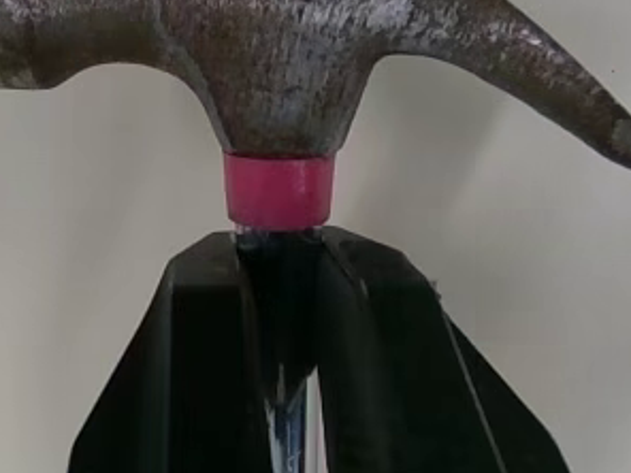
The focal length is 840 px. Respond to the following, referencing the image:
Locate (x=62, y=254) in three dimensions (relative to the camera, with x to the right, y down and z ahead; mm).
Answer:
(-41, 3, 133)

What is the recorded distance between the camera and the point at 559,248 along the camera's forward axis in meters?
0.13

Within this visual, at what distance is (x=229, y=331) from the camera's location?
0.07 metres

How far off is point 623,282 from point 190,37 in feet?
0.26

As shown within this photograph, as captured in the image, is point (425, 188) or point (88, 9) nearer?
point (88, 9)

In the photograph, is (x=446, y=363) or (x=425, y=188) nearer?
(x=446, y=363)

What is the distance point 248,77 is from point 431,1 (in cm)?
2.0

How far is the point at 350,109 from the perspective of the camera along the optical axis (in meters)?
0.09

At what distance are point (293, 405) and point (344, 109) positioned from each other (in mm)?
33

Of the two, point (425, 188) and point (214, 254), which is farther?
point (425, 188)

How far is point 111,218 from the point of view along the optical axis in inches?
5.09

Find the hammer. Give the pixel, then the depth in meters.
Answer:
(267, 26), 0.083 meters

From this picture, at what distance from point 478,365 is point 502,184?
0.188ft

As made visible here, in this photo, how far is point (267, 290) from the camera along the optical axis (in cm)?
9.2

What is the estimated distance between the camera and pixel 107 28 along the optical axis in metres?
0.09

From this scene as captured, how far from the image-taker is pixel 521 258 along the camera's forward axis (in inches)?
5.20

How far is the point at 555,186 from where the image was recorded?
0.13 m

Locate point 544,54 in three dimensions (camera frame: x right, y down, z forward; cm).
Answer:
(2.3, -1.8, 8.6)
